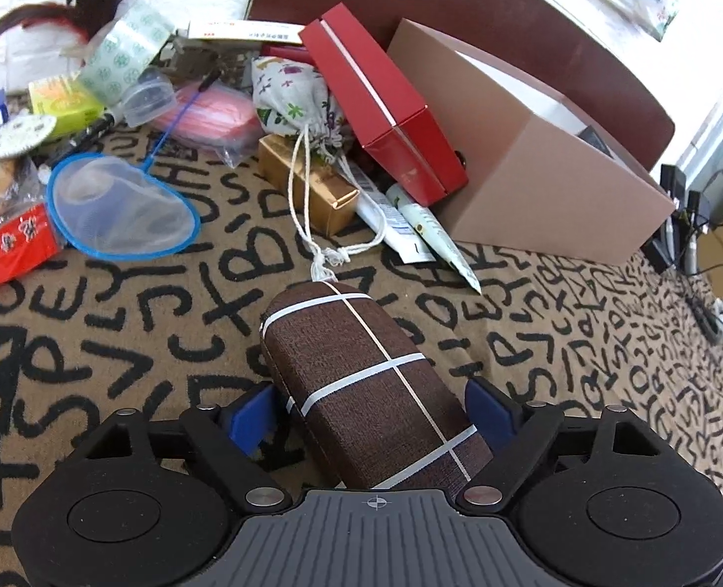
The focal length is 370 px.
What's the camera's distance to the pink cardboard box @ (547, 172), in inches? 9.4 in.
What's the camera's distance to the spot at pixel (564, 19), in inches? 14.2 in.
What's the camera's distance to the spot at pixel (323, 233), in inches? 9.4 in.
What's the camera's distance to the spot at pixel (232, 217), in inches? 8.6 in.
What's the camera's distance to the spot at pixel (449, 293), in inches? 9.4 in.
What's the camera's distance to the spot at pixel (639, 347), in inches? 11.4 in.
